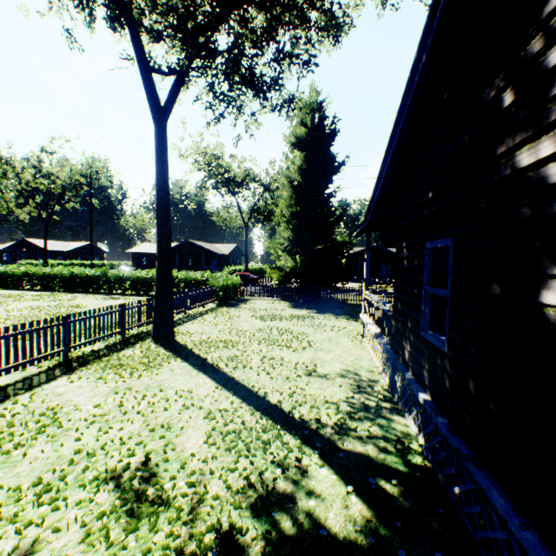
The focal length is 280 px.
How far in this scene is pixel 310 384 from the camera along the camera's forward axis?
7234 millimetres

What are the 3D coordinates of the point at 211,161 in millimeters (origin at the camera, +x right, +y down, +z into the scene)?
(-8659, -15223, 36219)

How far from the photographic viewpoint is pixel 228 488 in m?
3.84

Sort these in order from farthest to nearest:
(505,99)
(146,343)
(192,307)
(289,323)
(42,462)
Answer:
(192,307) → (289,323) → (146,343) → (42,462) → (505,99)

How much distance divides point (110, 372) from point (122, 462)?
4.01m

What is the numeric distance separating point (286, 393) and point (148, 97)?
1154 centimetres

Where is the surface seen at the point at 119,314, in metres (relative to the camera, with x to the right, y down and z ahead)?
(-6.10, 1.42, 10.70)

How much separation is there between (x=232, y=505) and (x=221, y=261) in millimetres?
52208

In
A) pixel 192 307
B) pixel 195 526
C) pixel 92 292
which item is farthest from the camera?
pixel 92 292

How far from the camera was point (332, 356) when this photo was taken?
945 cm

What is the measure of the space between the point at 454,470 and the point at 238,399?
13.8 ft

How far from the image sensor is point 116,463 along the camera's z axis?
4.26 meters

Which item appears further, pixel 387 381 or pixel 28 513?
pixel 387 381

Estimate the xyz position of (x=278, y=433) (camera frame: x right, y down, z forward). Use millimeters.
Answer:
(8, 2829, 5043)

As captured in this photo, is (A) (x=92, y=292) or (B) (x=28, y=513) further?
(A) (x=92, y=292)

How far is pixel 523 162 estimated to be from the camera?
8.18 feet

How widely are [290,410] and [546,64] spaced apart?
238 inches

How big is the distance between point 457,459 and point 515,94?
5.14 metres

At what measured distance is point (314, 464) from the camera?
4355 mm

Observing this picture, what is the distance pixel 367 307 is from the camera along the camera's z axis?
436 inches

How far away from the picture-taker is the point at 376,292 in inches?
457

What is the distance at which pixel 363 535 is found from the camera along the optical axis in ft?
10.6

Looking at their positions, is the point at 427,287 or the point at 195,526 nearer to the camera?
the point at 195,526
